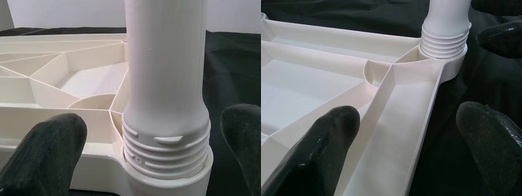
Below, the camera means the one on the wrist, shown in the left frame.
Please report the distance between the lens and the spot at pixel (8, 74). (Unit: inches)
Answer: 9.9
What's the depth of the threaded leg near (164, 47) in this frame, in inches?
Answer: 3.6
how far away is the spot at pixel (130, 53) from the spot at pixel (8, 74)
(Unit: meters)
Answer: 0.197
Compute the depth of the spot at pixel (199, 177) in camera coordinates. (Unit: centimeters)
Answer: 11.7
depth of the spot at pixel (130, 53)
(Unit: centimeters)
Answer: 10.3
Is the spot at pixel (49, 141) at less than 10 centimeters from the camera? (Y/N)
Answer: Y
